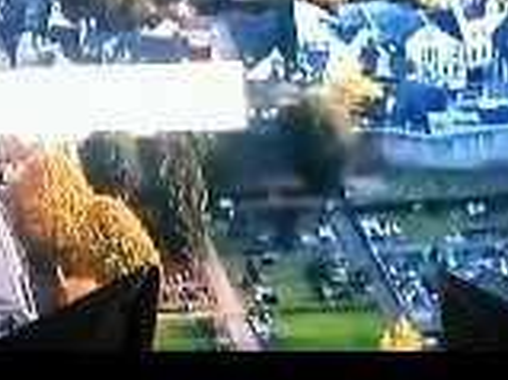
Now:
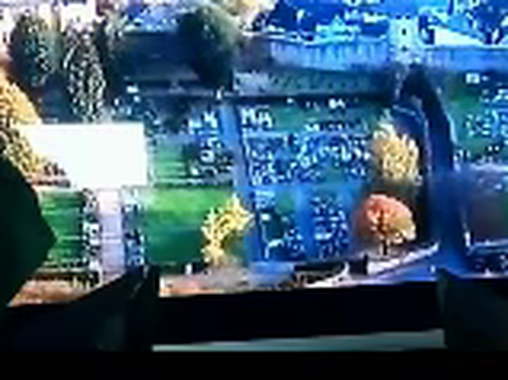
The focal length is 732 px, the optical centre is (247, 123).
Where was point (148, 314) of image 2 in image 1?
on the gripper
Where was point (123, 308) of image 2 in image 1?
on the gripper
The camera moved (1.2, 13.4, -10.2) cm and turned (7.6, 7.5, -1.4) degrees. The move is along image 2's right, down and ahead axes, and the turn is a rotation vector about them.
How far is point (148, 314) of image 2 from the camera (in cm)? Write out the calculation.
In image 1: it moves with the camera, so can't triangulate
Depth ~ 15.9 cm
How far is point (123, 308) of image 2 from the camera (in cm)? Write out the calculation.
In image 1: it moves with the camera, so can't triangulate
Depth ~ 14.1 cm
